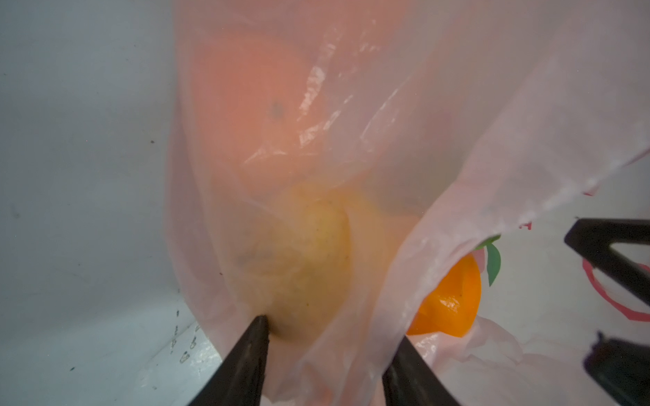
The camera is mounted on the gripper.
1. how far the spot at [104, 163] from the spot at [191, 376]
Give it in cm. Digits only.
12
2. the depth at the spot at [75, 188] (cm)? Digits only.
11
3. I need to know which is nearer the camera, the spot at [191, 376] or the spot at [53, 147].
spot at [53, 147]
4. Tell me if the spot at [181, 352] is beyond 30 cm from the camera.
no
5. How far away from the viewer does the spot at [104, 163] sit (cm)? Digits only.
12
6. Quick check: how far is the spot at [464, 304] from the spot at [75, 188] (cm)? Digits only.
20
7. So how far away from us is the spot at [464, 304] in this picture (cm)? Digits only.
13
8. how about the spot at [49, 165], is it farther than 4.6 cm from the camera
yes
